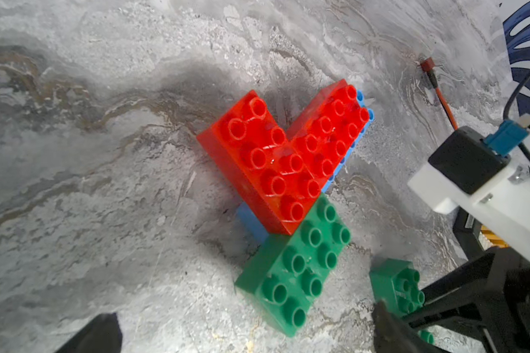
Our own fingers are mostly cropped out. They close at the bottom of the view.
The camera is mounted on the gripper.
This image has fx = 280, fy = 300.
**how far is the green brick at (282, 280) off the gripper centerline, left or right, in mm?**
right: 17 mm

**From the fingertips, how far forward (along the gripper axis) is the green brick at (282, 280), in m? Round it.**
0.03 m

